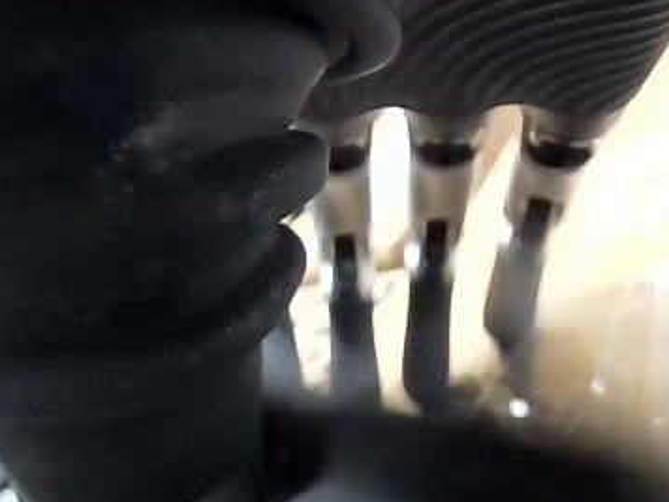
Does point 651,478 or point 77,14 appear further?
point 651,478

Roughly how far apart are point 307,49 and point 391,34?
0.012 metres

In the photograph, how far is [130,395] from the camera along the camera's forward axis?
62 mm

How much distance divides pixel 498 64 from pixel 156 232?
5.7cm

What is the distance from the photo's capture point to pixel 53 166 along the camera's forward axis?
0.051 meters

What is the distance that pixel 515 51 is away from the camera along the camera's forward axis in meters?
0.084

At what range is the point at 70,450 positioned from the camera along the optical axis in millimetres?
68

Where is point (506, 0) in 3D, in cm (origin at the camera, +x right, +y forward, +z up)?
(2.1, 7.4, 3.0)

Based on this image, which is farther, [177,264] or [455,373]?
[455,373]

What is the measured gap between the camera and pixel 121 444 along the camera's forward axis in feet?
0.226

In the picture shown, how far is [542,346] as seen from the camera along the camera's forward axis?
159 mm

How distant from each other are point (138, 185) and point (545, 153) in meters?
0.088

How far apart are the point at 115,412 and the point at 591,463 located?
118 millimetres

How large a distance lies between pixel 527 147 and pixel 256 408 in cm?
7.6

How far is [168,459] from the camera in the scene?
7.3cm

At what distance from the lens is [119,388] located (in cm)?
6.1

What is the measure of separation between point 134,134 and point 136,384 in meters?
0.026

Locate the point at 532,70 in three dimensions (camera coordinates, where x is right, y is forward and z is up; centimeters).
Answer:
(3.0, 8.8, 2.6)

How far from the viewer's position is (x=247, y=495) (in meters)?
0.087

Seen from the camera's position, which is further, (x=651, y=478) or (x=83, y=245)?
(x=651, y=478)

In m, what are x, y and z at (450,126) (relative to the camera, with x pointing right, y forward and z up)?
(0.022, 0.111, 0.023)
